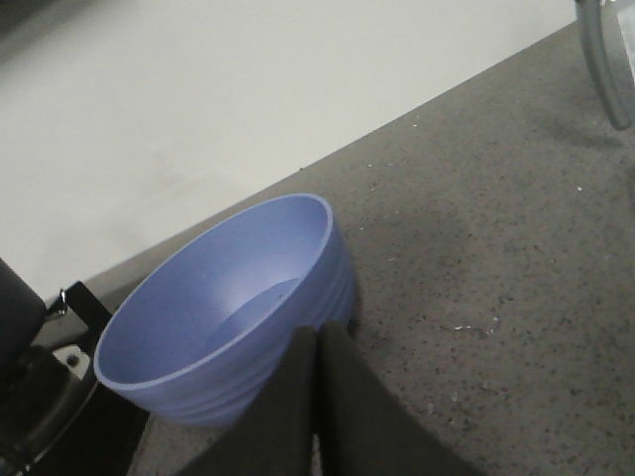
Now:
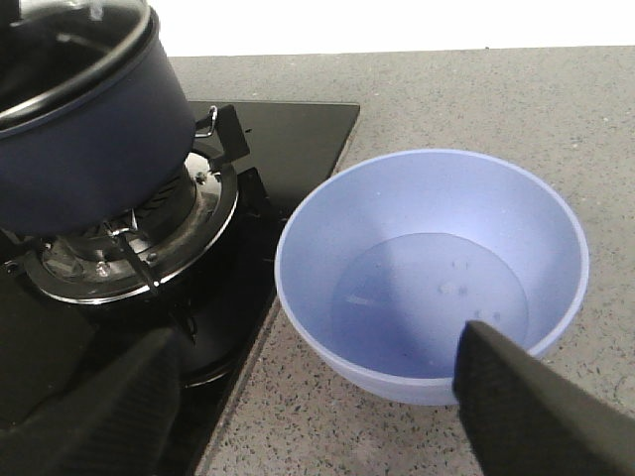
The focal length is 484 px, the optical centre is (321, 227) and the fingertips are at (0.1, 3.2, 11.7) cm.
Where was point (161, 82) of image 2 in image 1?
out of view
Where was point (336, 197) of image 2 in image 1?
[163, 292]
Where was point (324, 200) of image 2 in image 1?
[150, 298]
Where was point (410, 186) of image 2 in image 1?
[229, 258]
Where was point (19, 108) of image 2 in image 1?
out of view
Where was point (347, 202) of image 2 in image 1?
[178, 293]
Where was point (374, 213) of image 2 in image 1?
[210, 295]
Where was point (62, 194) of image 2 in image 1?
out of view
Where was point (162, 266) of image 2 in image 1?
[33, 447]
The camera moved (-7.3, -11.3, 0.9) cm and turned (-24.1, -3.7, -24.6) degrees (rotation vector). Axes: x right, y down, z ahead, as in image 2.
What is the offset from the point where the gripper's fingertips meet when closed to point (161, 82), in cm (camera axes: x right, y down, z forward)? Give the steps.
Same point in image 1: out of view, so can't triangulate
Estimated depth ≈ 30.4 cm
Right of the camera = (x - centre x) · depth / focal length = (161 - 321) · 30.4 / 484 = -10.0 cm
Down from the camera = (y - centre y) · depth / focal length = (82 - 227) · 30.4 / 484 = -9.1 cm
Offset = (right, down, depth) - fingertips = (-10.0, -9.1, 30.4) - (0.1, 3.2, 11.7) = (-10.1, -12.3, 18.7) cm
Would the fingertips close on that exact spot? no
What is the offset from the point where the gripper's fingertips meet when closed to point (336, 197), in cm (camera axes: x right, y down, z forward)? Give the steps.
Same point in image 1: (163, 292)
Lens distortion: small
Corrected for the turn = (163, 292) rotated by (24.1, 3.7, 24.6) degrees = (220, 21)
Shift in y = 21 - 197 = -176 px
Pixels from centre = 21 - 227 = -206 px
Depth = (focal length · move down - pixels from centre · move ahead) / shift = (484 · (-11.3) - (-206) · 0.9) / (-176) = (-5469.2 - (-185.4)) / (-176) = -5283.8 / (-176) = 30.0 cm
Right of the camera = (x - centre x) · depth / focal length = (336 - 321) · 30.0 / 484 = 0.9 cm
Down from the camera = (y - centre y) · depth / focal length = (197 - 227) · 30.0 / 484 = -1.9 cm
Offset = (right, down, depth) - fingertips = (0.9, -1.9, 30.0) - (0.1, 3.2, 11.7) = (0.8, -5.1, 18.3) cm
Would the fingertips close on that exact spot? no
